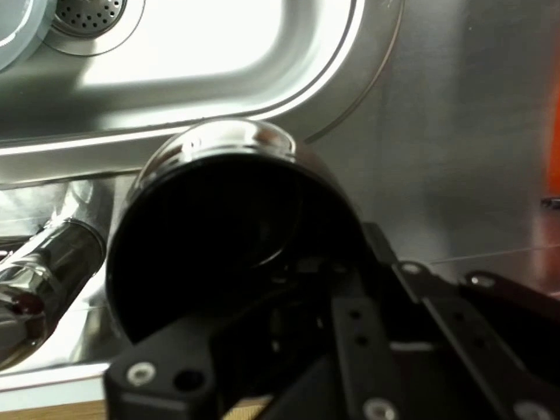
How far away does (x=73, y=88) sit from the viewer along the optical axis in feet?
1.265

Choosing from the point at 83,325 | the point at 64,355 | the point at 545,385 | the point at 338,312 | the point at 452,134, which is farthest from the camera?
the point at 452,134

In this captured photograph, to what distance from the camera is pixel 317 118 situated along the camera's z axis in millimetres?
275

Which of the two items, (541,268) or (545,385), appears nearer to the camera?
(545,385)

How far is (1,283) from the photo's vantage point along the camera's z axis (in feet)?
0.643

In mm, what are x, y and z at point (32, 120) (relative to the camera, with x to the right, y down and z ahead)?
(-227, -82, 384)

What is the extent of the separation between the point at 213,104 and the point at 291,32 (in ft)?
0.318

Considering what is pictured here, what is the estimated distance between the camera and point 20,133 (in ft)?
1.258

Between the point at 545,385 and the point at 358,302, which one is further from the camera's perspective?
the point at 358,302

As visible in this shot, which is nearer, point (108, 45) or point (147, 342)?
point (147, 342)

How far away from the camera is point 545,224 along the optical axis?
386mm

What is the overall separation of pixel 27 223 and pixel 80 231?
4.0 centimetres

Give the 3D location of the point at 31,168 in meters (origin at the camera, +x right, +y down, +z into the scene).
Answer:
(-0.156, -0.026, 0.264)

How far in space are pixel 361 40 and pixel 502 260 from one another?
23.9cm

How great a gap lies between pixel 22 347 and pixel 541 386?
205mm

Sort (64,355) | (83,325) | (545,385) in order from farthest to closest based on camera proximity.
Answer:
1. (83,325)
2. (64,355)
3. (545,385)

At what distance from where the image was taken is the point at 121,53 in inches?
15.21

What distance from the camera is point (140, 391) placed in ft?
0.260

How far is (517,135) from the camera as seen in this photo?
36.4 centimetres

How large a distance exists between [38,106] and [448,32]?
13.98 inches

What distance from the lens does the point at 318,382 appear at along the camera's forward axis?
0.279 feet

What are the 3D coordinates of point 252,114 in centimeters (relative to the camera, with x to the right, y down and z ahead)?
(-1.8, -6.3, 28.0)

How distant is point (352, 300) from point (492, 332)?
1.20 inches
